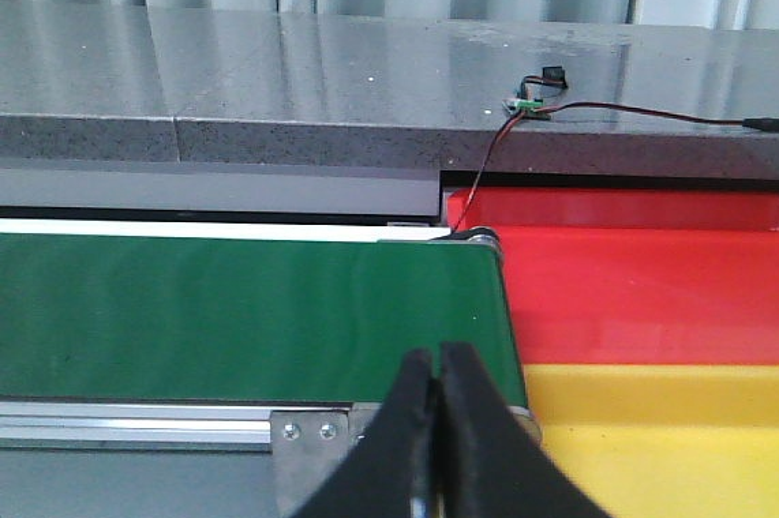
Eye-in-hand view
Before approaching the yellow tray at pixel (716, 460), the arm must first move 14.4 centimetres right and 17.3 centimetres down.
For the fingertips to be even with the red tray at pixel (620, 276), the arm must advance 38.3 centimetres.
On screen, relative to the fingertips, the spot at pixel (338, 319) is higher.
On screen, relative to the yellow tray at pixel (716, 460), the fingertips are higher.
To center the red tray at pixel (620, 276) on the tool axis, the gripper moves 14.2 centimetres right and 15.9 centimetres down.
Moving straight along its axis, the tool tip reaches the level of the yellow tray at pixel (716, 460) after 19.0 centimetres.
